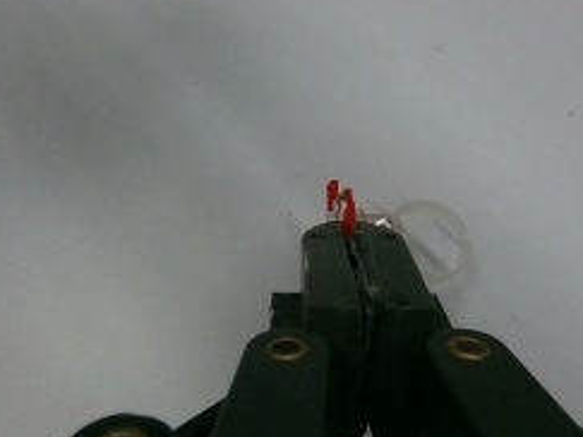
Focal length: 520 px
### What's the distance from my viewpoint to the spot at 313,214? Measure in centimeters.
13.6

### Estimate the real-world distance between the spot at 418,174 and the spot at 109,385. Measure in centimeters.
9.4

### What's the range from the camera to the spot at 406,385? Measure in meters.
0.075

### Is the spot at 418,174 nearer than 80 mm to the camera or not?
No.

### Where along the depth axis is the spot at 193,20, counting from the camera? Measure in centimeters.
18.1

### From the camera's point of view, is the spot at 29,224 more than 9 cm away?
Yes.

